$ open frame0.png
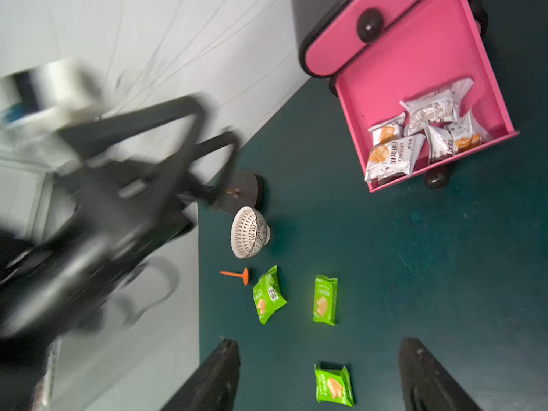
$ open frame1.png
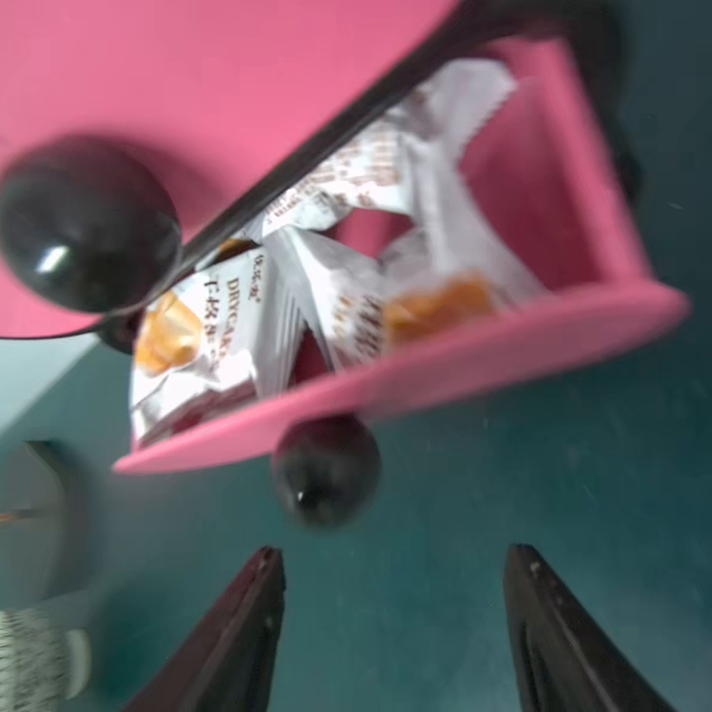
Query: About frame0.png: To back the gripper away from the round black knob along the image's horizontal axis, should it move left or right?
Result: left
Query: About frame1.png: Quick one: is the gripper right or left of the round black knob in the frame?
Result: right
